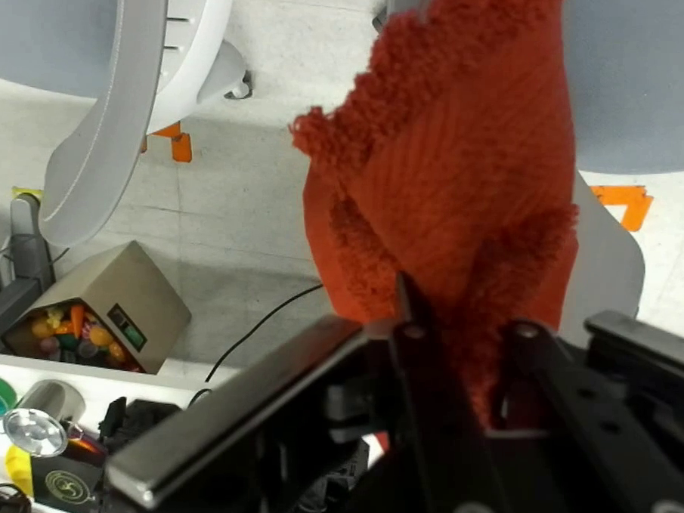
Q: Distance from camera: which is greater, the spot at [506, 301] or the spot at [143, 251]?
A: the spot at [143, 251]
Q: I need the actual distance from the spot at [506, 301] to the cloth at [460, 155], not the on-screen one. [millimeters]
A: roughly 44 mm
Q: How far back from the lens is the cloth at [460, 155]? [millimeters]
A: roughly 161 mm
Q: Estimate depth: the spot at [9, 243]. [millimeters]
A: roughly 1469 mm
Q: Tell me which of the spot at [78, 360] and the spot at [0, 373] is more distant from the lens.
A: the spot at [78, 360]
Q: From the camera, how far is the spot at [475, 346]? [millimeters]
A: roughly 143 mm
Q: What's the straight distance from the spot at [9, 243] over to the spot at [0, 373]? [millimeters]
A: roughly 729 mm
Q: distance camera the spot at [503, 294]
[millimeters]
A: roughly 151 mm
